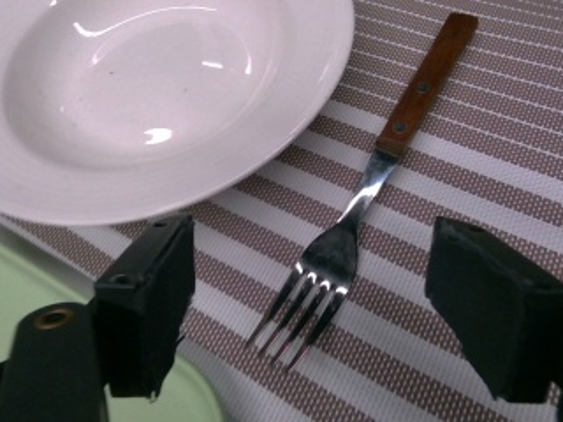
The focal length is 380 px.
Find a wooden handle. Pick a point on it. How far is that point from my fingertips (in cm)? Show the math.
Where the fingertips would meet: pixel (304, 233), depth ~ 11.2 cm
Wooden handle: pixel (460, 27), depth ~ 19.8 cm
Forward = object depth - fingertip depth = 19.8 - 11.2 = 8.6 cm
Right of the fingertips ~ 8.8 cm
Down from the fingertips ~ -10.2 cm
Distance = sqrt(forward**2 + right**2 + down**2) = sqrt(8.6**2 + 8.8**2 + (-10.2)**2) = 16.0 cm
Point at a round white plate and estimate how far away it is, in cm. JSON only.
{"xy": [115, 104], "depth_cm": 21.0}
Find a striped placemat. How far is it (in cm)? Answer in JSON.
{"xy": [526, 162], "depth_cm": 17.0}
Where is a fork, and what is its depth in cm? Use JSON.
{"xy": [324, 268], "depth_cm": 15.9}
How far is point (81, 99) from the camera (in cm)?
21.5
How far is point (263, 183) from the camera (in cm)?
18.3
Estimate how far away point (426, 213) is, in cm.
16.5
